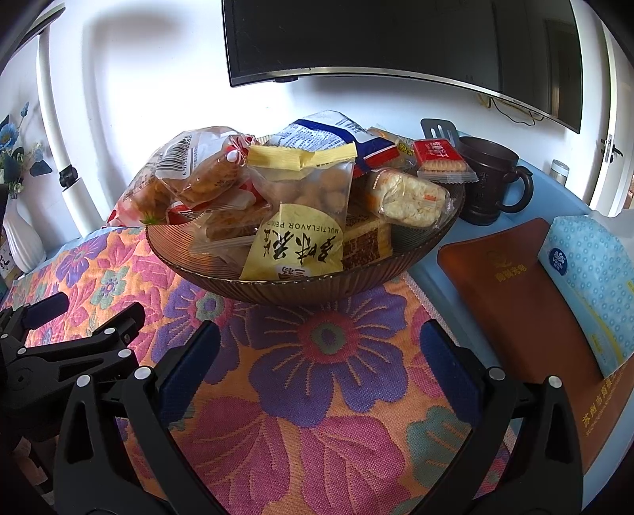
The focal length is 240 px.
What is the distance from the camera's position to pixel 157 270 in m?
0.202

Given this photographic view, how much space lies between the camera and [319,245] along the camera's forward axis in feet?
0.368

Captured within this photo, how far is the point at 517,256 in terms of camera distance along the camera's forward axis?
0.526 feet

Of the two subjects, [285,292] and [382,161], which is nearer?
[285,292]

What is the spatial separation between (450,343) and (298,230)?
0.269ft

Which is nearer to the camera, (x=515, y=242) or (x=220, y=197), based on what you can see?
(x=220, y=197)

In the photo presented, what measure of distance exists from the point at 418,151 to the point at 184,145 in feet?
0.544

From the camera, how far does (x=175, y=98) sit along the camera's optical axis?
25.6 cm

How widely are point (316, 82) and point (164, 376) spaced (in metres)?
0.379

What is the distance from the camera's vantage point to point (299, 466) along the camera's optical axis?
0.083 meters

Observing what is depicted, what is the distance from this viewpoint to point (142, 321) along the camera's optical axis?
11.5 centimetres

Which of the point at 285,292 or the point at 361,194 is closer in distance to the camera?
the point at 285,292

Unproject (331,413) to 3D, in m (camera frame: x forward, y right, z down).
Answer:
(0.104, 0.007, 0.078)

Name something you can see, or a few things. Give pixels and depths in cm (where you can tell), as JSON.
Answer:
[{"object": "ribbed bowl", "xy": [301, 291], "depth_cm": 10.2}, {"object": "tissue pack", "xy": [594, 273]}, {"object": "orange cloth", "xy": [317, 396], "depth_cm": 11.1}]

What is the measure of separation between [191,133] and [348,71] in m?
0.194

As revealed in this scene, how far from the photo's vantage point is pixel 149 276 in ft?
0.646

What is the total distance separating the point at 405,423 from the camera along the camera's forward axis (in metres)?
0.095

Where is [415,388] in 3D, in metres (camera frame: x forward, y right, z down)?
(0.108, 0.053, 0.070)
